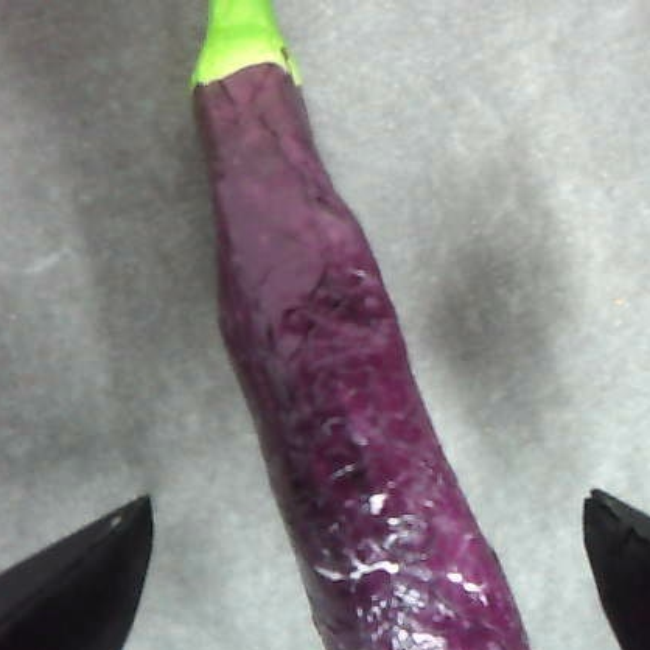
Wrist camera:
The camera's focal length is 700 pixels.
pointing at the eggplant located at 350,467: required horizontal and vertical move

0.3cm left / 1.3cm up.

